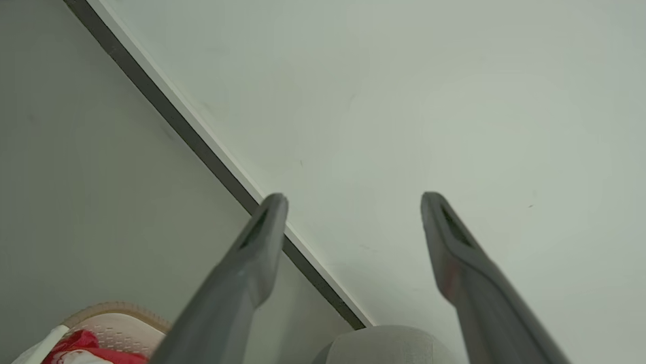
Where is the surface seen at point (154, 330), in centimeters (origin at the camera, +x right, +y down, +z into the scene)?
(-19.9, 17.6, 40.5)

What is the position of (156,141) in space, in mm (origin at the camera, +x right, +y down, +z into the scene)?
(-337, -83, 693)

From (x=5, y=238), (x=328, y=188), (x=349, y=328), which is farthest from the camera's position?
(x=349, y=328)

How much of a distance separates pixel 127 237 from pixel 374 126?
1.594 feet

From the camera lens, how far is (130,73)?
2.248 ft

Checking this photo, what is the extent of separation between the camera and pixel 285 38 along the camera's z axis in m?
0.604

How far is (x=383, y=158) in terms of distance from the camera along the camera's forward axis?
709mm

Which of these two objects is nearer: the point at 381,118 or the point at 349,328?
the point at 381,118

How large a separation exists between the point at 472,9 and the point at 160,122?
642mm

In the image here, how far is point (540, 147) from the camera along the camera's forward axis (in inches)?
25.17

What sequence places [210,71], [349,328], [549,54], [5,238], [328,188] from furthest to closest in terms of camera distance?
[349,328], [328,188], [210,71], [549,54], [5,238]

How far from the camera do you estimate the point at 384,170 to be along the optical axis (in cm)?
72.4

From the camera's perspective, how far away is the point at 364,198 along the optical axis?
0.772m

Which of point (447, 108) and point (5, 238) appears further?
point (447, 108)

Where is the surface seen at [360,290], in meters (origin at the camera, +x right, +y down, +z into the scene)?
(0.110, 0.314, 0.957)

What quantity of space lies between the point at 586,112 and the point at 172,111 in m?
0.830

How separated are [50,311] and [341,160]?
20.92 inches

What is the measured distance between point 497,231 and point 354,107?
457 mm

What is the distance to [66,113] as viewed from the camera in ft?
1.842

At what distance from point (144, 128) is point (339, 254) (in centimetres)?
54.1

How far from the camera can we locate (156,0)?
23.72 inches

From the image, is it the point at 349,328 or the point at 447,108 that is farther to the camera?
the point at 349,328

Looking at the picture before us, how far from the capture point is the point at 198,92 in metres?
0.691
